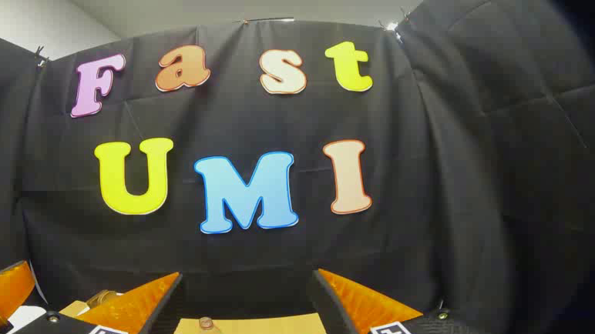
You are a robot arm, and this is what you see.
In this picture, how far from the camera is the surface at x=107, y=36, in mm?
I'd say 1712 mm.

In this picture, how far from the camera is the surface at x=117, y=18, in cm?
160.4 cm from the camera.

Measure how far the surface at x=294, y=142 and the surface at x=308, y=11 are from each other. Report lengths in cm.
Around 218.3 cm, point to point.

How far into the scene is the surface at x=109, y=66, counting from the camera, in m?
0.783 m or so.

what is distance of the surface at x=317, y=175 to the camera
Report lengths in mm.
Close to 931 mm.

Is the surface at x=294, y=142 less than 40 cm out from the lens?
No

